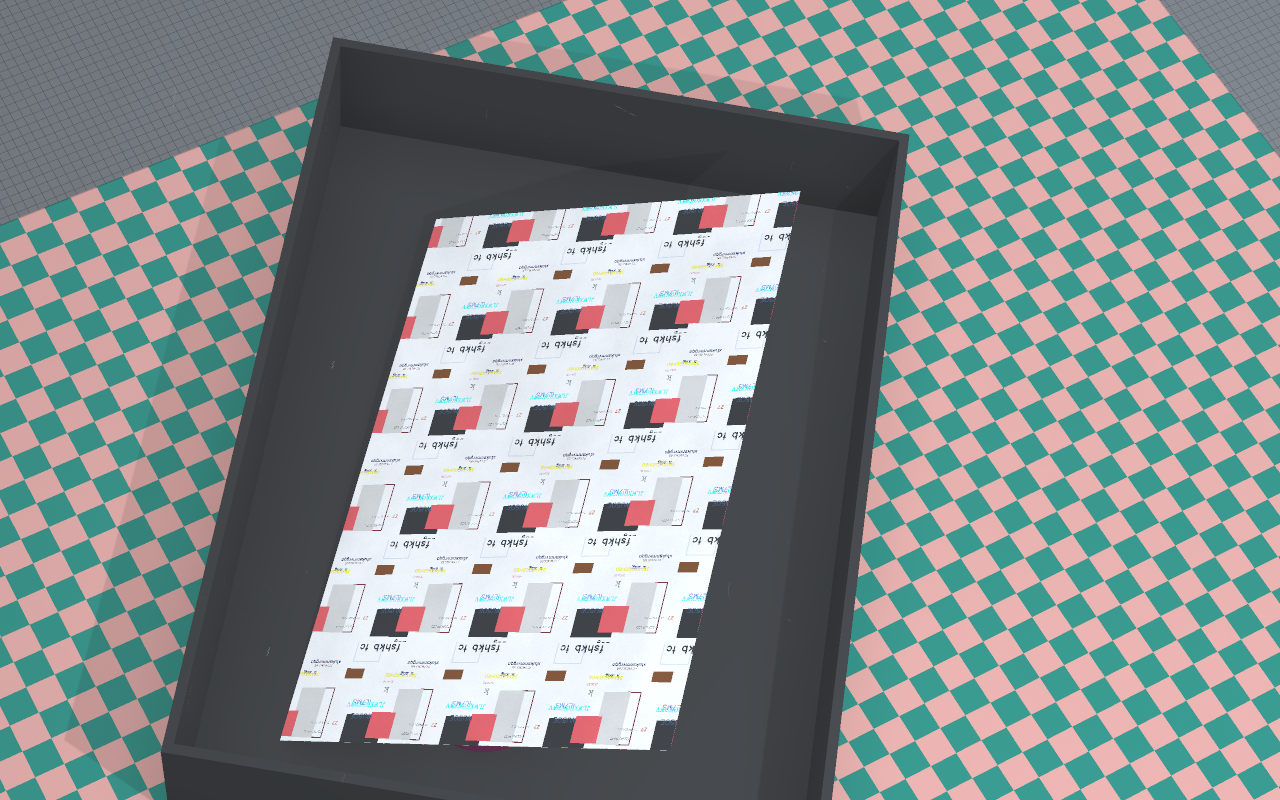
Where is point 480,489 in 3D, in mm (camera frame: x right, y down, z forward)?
(-77, 43, 1418)

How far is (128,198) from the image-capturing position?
1535mm

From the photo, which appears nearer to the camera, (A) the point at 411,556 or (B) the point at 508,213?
(A) the point at 411,556

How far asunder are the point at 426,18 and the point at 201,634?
1.21 meters

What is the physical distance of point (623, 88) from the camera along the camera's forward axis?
1506 millimetres

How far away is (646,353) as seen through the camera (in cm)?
141.7

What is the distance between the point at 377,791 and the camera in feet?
4.30

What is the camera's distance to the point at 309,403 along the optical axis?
1.48 meters

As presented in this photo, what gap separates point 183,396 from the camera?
1481mm

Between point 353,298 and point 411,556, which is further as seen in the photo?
point 353,298

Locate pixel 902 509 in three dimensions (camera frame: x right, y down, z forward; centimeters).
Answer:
(13.3, 5.5, 148.6)

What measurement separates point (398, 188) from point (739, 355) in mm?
253

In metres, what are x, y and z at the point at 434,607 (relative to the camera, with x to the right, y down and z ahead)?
(-0.097, 0.098, 1.392)

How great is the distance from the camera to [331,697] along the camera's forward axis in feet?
4.57

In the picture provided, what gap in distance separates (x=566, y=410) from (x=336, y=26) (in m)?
1.11

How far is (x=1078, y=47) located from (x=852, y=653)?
0.40m

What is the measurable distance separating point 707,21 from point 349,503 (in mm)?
360

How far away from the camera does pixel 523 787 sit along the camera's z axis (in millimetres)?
1391

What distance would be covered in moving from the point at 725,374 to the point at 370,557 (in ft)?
0.65

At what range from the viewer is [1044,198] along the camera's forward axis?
62.48 inches
